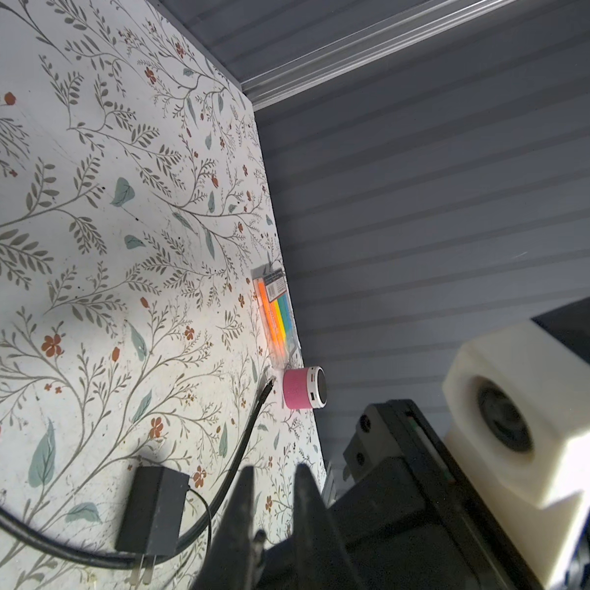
Would a depth camera at this viewpoint give the black adapter at (150, 511) a lesser depth reading than the pink speaker at (301, 389)?

Yes

If the black adapter at (150, 511) and the pink speaker at (301, 389) traded places, would the pink speaker at (301, 389) end up to the right or left of the black adapter at (150, 511)?

Left

Which horizontal direction in the camera image points from the black adapter at (150, 511) toward the pink speaker at (301, 389): right or left?

Right

With view-space z negative in front of the camera, would the pink speaker at (301, 389) or the black adapter at (150, 511) have a z of greater magnitude? Answer the pink speaker at (301, 389) or the black adapter at (150, 511).

The pink speaker

